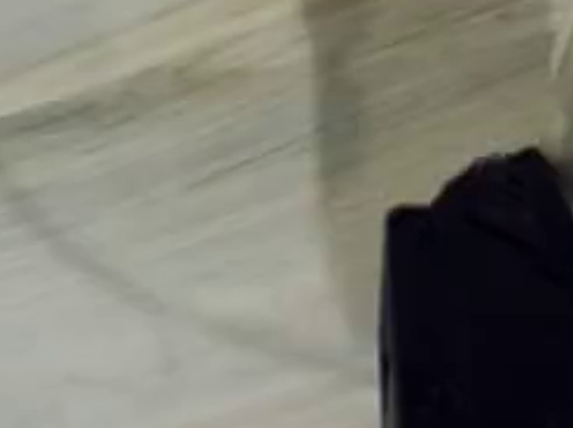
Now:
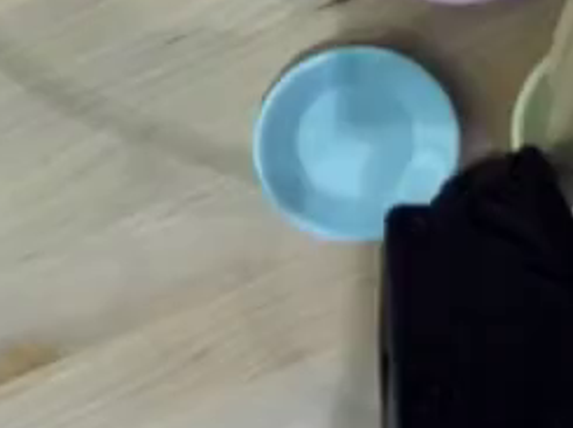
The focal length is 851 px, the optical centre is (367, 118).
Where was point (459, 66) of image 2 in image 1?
out of view
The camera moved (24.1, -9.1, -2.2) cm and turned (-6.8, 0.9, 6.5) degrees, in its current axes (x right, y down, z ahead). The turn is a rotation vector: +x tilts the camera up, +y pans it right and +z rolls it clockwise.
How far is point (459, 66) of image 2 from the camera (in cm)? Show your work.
In image 1: out of view, so can't triangulate
Depth by eye ≈ 33.0 cm
